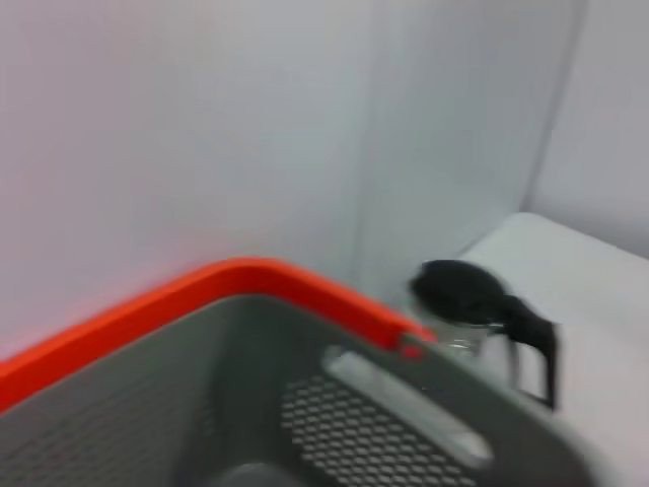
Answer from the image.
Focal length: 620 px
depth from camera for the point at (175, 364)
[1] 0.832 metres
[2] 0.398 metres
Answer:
2
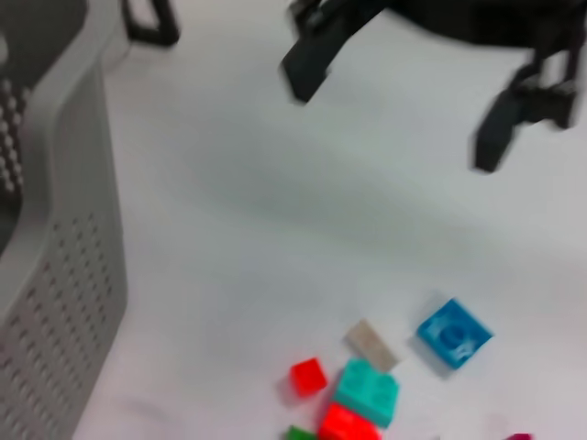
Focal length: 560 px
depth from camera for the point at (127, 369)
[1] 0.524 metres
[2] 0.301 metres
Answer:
2
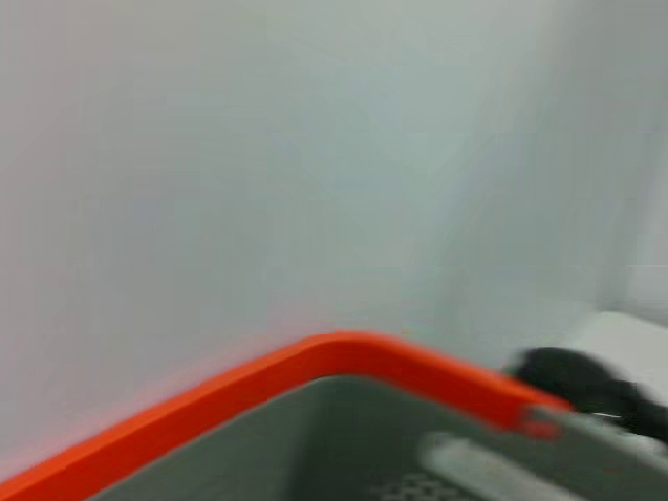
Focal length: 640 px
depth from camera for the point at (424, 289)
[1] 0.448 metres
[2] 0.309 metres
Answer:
1
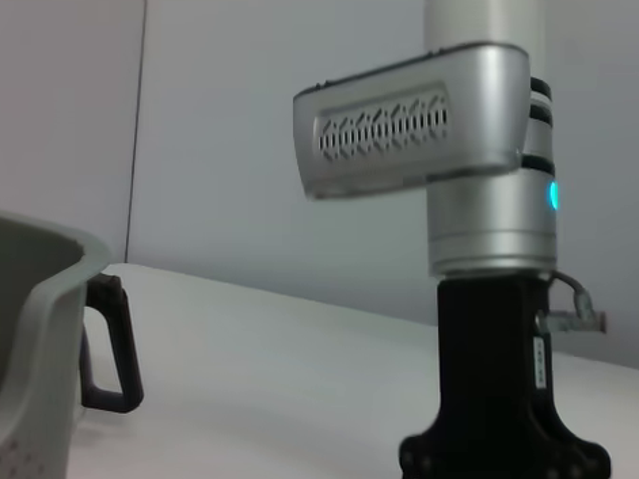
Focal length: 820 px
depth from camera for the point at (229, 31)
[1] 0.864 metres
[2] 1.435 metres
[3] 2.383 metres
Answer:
1
